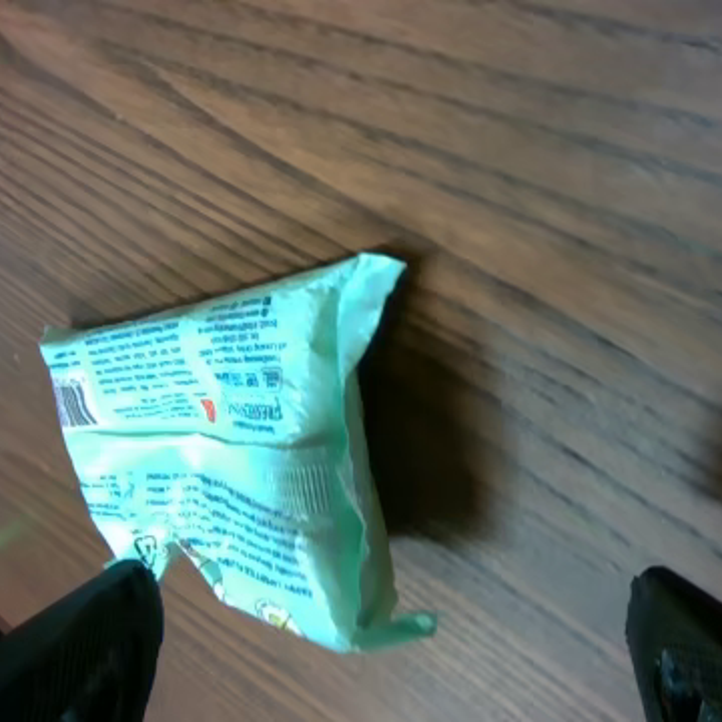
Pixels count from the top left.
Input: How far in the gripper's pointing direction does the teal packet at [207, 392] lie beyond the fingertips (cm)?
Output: 4.3
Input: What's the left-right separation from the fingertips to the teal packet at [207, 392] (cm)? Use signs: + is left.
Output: +3.8
